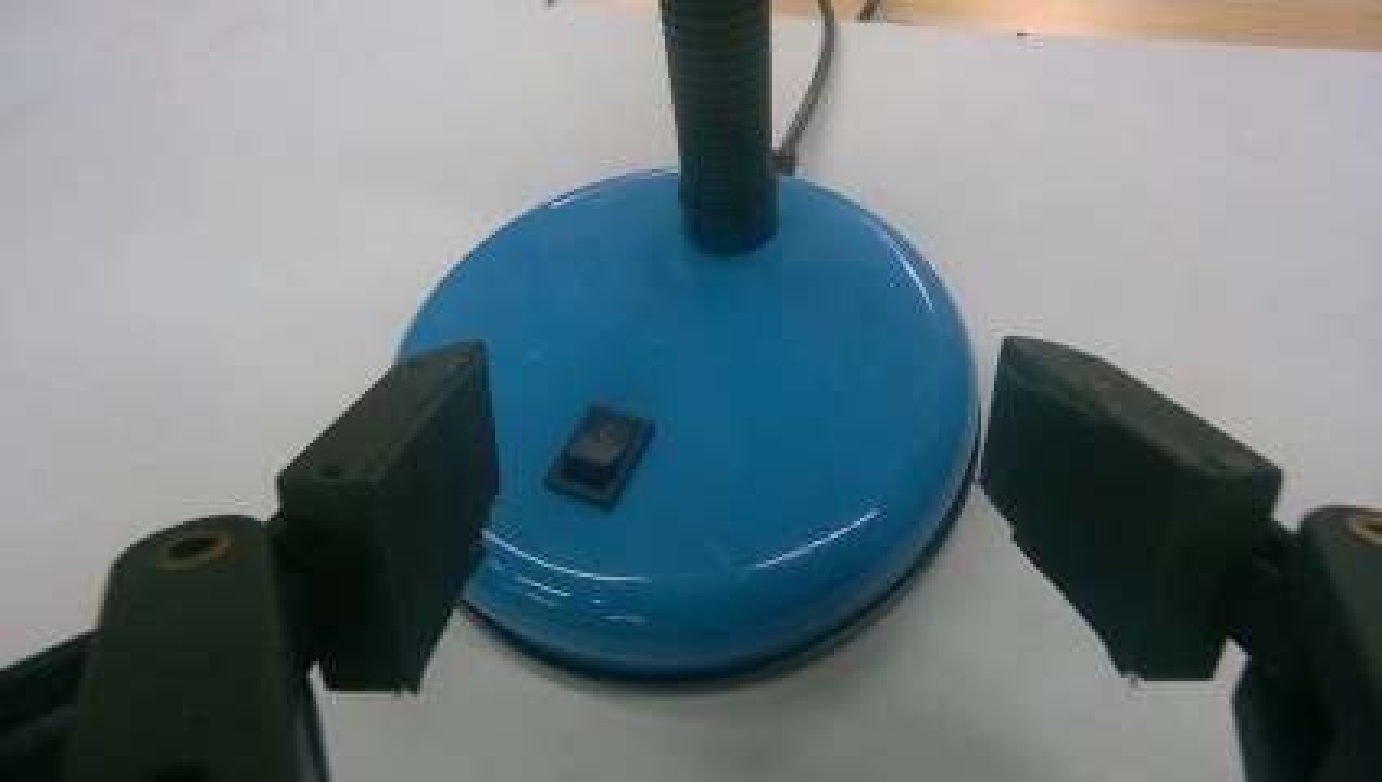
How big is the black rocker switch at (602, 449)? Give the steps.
True span ≈ 2.1 cm
Edge pixels: (578, 498), (622, 410)
Apparent span = √((622 - 578)² + (498 - 410)²) = 98 px
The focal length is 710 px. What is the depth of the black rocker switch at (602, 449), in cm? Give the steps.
Depth = focal length × true span / apparent span = 710 × 2.1 / 98 = 15.2 cm
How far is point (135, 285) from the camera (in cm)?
22.8
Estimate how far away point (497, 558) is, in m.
0.14
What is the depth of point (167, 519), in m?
0.17
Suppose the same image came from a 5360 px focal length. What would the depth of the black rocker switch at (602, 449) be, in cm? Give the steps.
Depth = focal length × true span / apparent span = 5360 × 2.1 / 98 = 114.9 cm
